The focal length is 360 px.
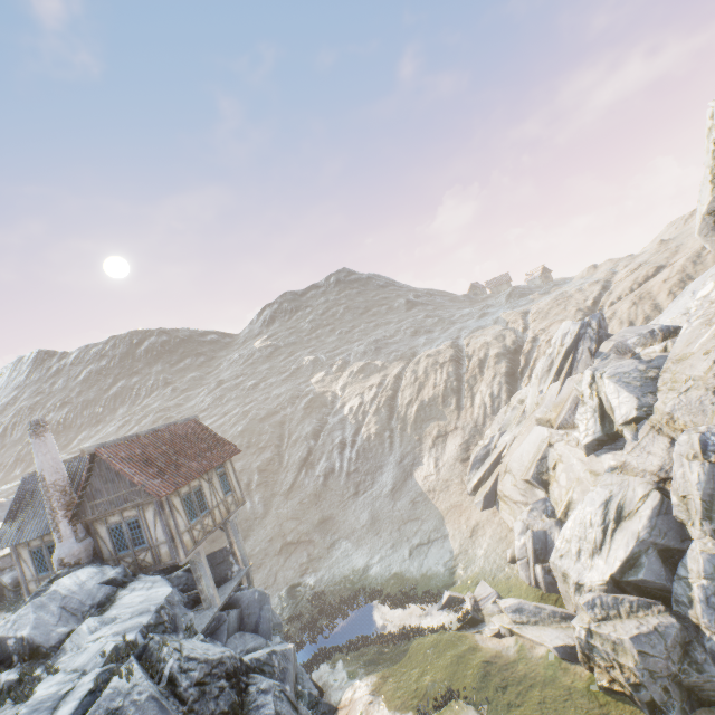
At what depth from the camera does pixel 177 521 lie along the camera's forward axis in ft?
52.8

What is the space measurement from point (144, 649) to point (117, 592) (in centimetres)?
508

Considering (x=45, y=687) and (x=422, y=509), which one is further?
(x=422, y=509)

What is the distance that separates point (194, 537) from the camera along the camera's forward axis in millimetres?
16781

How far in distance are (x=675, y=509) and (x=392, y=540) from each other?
20044mm

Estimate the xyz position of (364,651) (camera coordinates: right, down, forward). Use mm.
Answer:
(395, 15993, 19422)

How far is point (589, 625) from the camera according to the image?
13.6 m

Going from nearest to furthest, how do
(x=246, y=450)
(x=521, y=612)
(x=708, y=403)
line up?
(x=708, y=403), (x=521, y=612), (x=246, y=450)

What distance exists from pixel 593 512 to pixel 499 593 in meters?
7.25

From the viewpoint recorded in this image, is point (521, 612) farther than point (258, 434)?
No

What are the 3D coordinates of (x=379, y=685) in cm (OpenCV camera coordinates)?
(100, 1503, 1639)

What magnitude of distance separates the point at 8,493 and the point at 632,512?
76924 mm

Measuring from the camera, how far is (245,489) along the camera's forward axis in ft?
140

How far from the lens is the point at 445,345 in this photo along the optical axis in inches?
2274

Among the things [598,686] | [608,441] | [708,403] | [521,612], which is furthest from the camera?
[608,441]

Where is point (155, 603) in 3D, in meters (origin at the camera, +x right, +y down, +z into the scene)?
(-6.75, 8.24, 11.96)

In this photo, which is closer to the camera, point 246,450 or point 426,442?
point 426,442

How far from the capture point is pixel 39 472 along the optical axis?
15992mm

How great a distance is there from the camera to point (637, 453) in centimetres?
1762

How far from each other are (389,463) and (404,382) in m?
15.0

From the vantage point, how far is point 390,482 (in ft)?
119

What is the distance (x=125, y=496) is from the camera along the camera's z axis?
15.8 meters

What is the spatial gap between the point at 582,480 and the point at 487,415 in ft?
55.6
